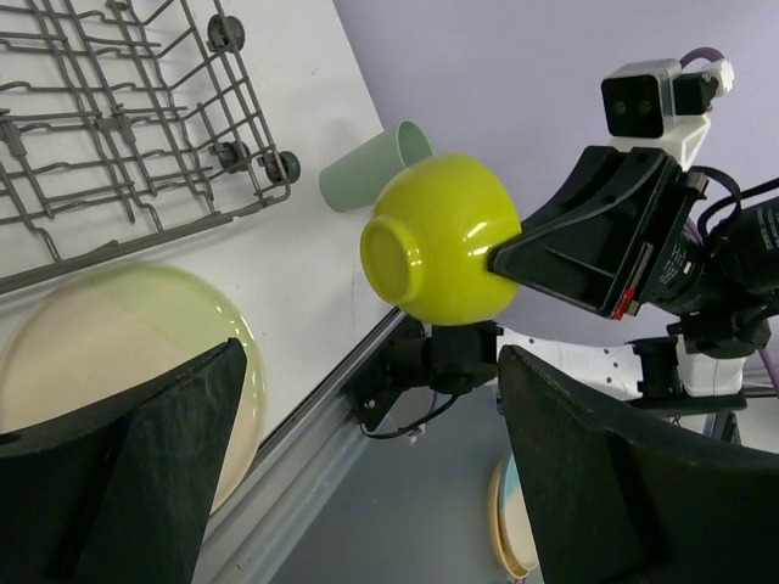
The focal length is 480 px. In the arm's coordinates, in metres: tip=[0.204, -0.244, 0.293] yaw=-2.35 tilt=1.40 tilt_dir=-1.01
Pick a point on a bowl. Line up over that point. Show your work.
Bowl: at (440, 219)
Going straight down, the gripper lands at: (22, 418)
Offset right in the picture ≈ 0.081 m
Offset up in the picture ≈ 0.096 m
Picture right, in the arm's axes = (cos(yaw), sin(yaw)) = (cos(-2.35), sin(-2.35)) = (-0.703, -0.711)
Picture up, in the arm's axes = (-sin(yaw), cos(yaw)) = (0.711, -0.703)
Move = offset right × picture right + offset up × picture up = 0.081 × (-0.703, -0.711) + 0.096 × (0.711, -0.703) = (0.011, -0.125) m
New position = tip + move = (0.204, -0.244) + (0.011, -0.125) = (0.215, -0.369) m
Length of the move = √(0.011² + (-0.125)²) = 0.125 m
Lined up before moving (within 0.02 m)? 0.125 ≥ 0.02, so no
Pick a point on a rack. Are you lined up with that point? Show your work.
Rack: at (101, 142)
Going straight down, the gripper lands at: (22, 418)
Offset right in the picture ≈ -0.006 m (as if seen from straight overhead; perspective puts the point's pixel right of the landing spot)
Offset up in the picture ≈ 0.214 m
Picture right, in the arm's axes = (cos(yaw), sin(yaw)) = (cos(-2.35), sin(-2.35)) = (-0.703, -0.711)
Picture up, in the arm's axes = (-sin(yaw), cos(yaw)) = (0.711, -0.703)
Move = offset right × picture right + offset up × picture up = -0.006 × (-0.703, -0.711) + 0.214 × (0.711, -0.703) = (0.156, -0.146) m
New position = tip + move = (0.204, -0.244) + (0.156, -0.146) = (0.360, -0.390) m
Length of the move = √(0.156² + (-0.146)²) = 0.214 m
Lined up (within 0.02 m)? 0.214 ≥ 0.02, so no
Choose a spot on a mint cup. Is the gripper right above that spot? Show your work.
Mint cup: at (356, 179)
Going straight down, the gripper lands at: (22, 418)
Offset right in the picture ≈ 0.239 m
Offset up in the picture ≈ 0.305 m
Picture right, in the arm's axes = (cos(yaw), sin(yaw)) = (cos(-2.35), sin(-2.35)) = (-0.703, -0.711)
Picture up, in the arm's axes = (-sin(yaw), cos(yaw)) = (0.711, -0.703)
Move = offset right × picture right + offset up × picture up = 0.239 × (-0.703, -0.711) + 0.305 × (0.711, -0.703) = (0.049, -0.384) m
New position = tip + move = (0.204, -0.244) + (0.049, -0.384) = (0.253, -0.628) m
Length of the move = √(0.049² + (-0.384)²) = 0.387 m
Lined up (within 0.02 m)? 0.387 ≥ 0.02, so no
